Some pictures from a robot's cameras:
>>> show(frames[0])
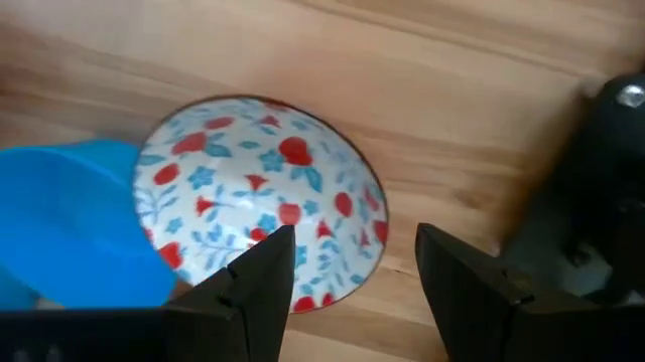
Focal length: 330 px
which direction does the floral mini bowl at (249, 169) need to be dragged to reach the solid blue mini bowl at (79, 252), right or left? Left
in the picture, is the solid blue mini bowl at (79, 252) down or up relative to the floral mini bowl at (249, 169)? Down
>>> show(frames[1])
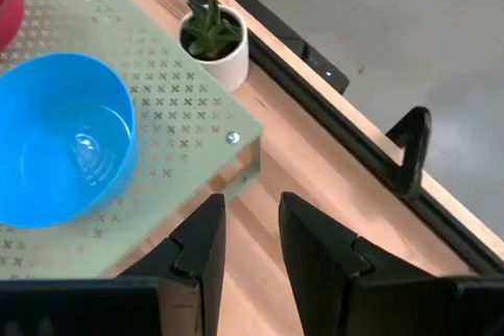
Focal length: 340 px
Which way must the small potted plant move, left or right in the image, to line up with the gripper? Right
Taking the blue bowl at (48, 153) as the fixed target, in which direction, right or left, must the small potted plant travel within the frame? Left
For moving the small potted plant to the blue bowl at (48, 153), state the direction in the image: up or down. Down
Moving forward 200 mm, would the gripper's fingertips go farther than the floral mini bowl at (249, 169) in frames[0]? Yep
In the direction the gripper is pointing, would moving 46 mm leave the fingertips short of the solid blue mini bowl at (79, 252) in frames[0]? Yep
